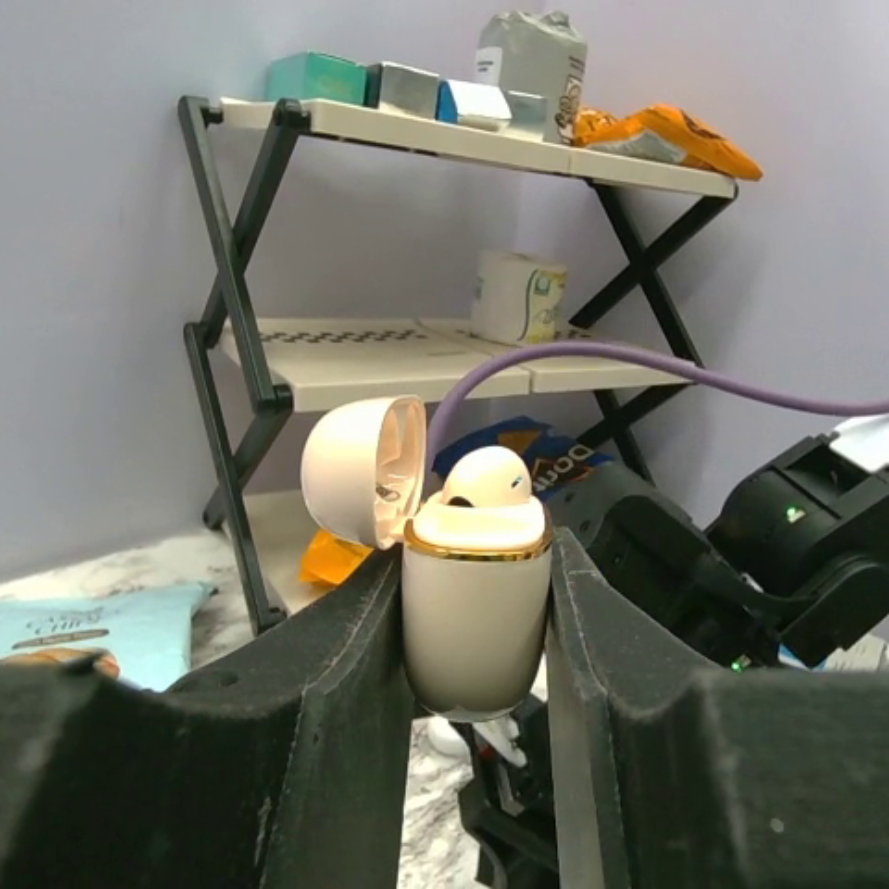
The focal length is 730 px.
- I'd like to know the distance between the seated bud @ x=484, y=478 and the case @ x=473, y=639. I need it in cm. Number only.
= 4.5
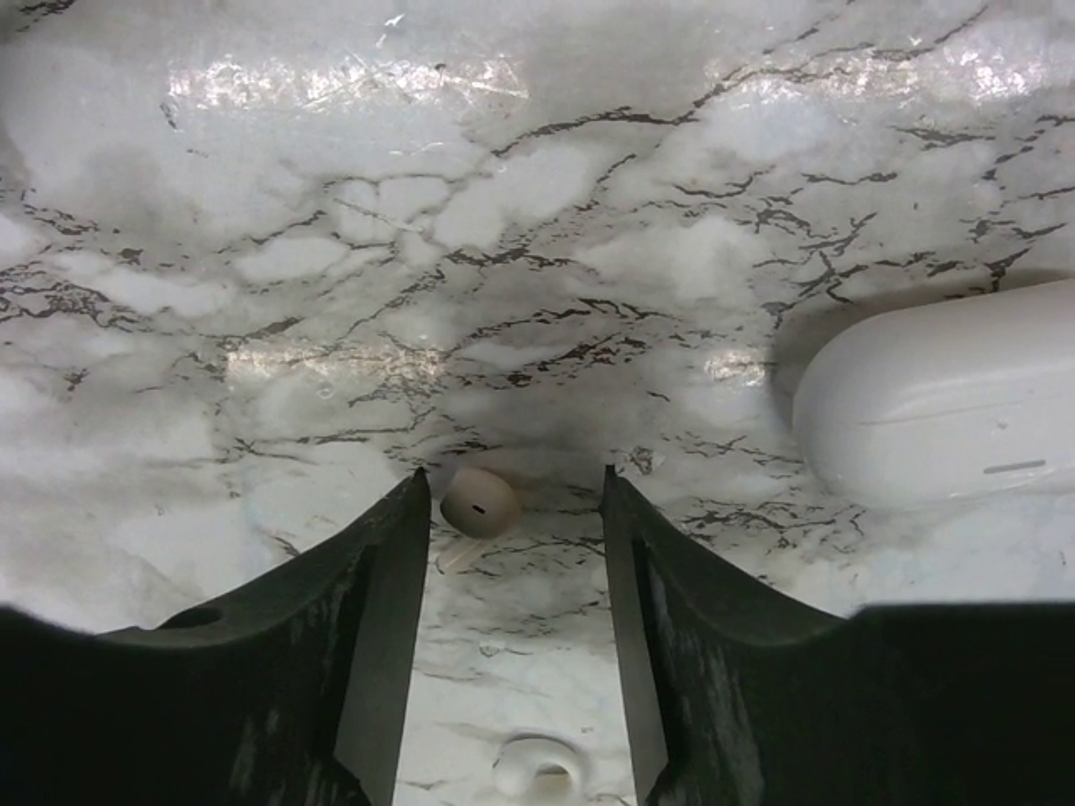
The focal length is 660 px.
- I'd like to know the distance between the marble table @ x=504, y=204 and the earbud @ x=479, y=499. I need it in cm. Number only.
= 6.7
